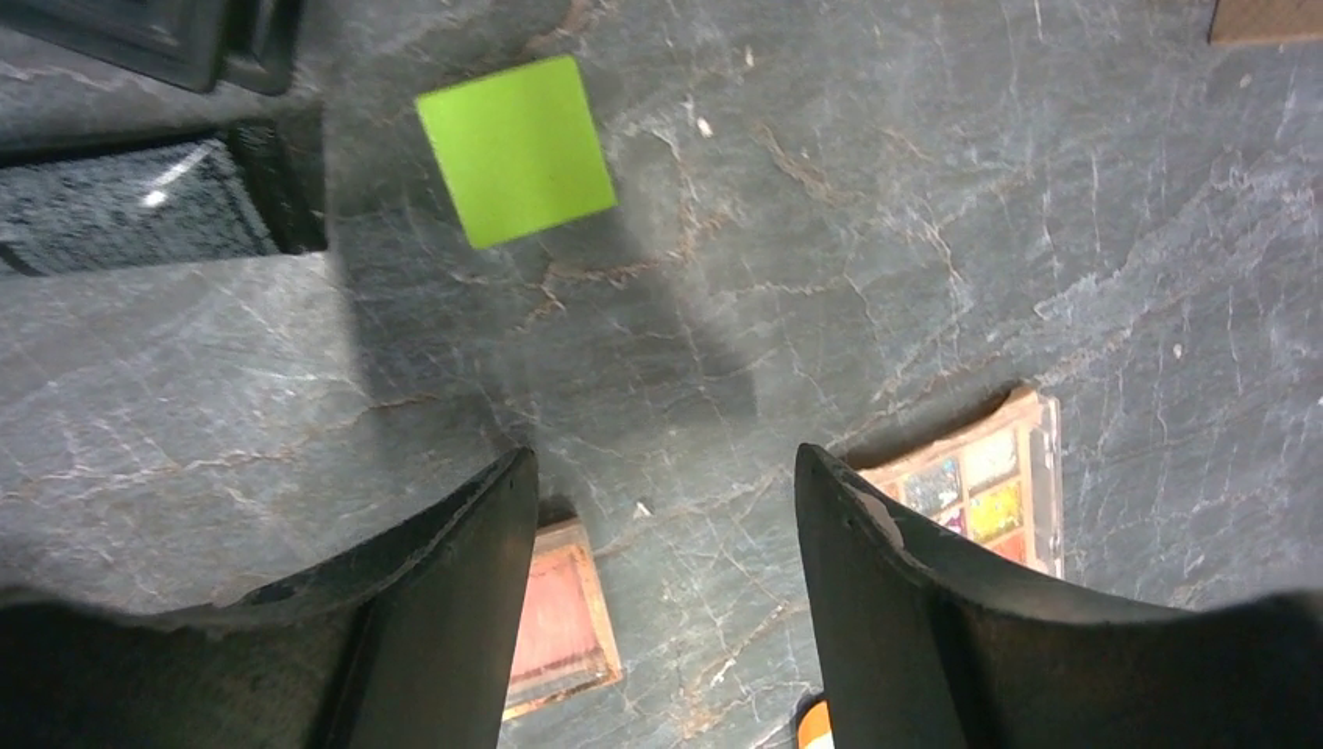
Any idea how wide the green cube located at [507, 124] is? Measure in inches. No need to be exact. Tell me briefly. Answer: Something like 1 inch.
What's the distance to the green cube located at [507, 124] from the camera position? Measure in inches. No need to be exact. Tell me briefly. Answer: Roughly 4 inches.
The multicolour palette located at [980, 479] from the green cube located at [507, 124], distance? Measure in inches. No need to be exact. Tell me briefly. Answer: I'd say 6 inches.
How far does the multicolour palette located at [980, 479] lie from the point of view of this shot? Measure in inches. No need to be exact. Tell me briefly. Answer: The depth is 7 inches.
